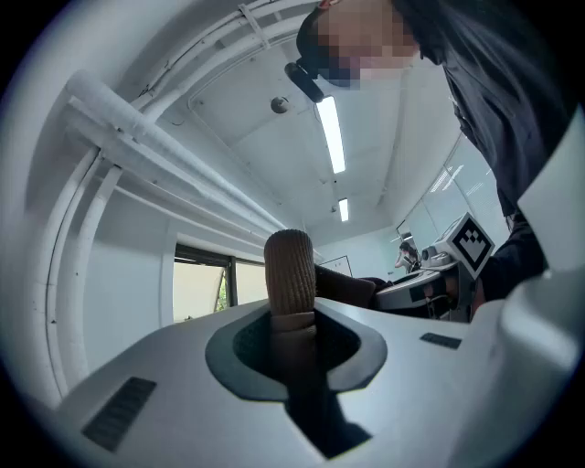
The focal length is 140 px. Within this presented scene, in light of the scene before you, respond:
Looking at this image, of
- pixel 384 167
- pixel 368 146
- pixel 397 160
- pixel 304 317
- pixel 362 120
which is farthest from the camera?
pixel 384 167

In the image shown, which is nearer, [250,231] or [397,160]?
[250,231]

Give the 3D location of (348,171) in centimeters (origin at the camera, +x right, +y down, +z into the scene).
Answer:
(123.7, -135.4, 275.0)

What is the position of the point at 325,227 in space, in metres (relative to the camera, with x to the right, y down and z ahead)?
(1.191, -0.212, 4.782)

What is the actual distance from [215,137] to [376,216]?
4801mm

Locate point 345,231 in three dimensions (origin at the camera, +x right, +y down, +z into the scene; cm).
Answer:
(181.0, -4.8, 446.0)

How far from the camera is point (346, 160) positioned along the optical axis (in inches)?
97.55

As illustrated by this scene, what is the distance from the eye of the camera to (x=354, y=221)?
176.11 inches

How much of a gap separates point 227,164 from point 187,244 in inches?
47.40

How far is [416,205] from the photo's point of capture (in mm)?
2778

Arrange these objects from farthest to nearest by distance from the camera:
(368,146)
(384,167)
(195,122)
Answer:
(384,167) → (368,146) → (195,122)

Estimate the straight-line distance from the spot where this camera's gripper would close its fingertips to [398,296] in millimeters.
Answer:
121

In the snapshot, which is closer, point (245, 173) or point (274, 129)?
point (274, 129)

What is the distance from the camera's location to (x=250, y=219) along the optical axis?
4.945 ft

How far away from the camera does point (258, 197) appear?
2338 millimetres

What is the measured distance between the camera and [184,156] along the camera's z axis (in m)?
0.63

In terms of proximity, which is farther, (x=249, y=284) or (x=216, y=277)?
(x=249, y=284)

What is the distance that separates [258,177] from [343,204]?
194.2 centimetres

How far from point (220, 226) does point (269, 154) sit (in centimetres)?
145.0

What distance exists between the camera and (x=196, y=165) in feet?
2.34

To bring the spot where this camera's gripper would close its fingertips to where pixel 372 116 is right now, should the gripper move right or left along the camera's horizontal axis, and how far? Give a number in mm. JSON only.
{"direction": "right", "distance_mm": 1302}

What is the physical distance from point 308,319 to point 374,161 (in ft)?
11.32

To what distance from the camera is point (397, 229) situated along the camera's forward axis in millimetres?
3847

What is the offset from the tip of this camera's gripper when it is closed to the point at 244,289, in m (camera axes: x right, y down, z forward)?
(-0.742, 0.815, 1.872)

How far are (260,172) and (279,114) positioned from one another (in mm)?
1064

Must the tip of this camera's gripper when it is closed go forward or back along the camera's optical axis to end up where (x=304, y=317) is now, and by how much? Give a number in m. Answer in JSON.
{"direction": "back", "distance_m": 0.024}

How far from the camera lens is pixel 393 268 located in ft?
11.68
